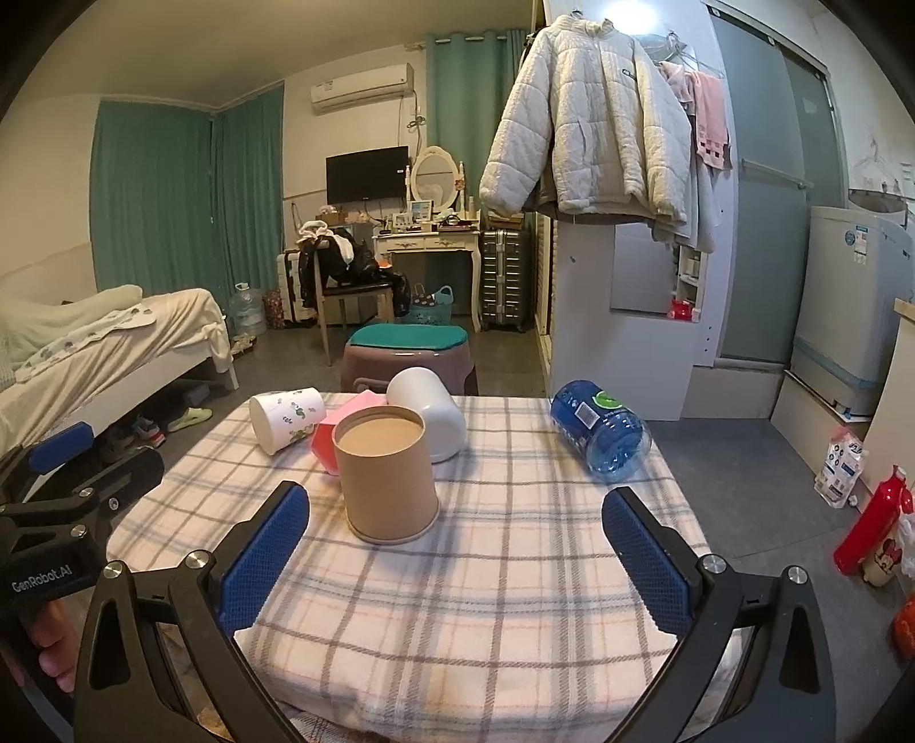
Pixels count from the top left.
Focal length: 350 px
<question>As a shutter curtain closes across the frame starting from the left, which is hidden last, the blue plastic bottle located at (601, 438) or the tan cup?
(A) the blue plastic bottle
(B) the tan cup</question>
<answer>A</answer>
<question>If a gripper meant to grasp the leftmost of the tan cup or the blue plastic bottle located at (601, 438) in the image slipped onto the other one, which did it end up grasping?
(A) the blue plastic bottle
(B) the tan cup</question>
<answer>A</answer>
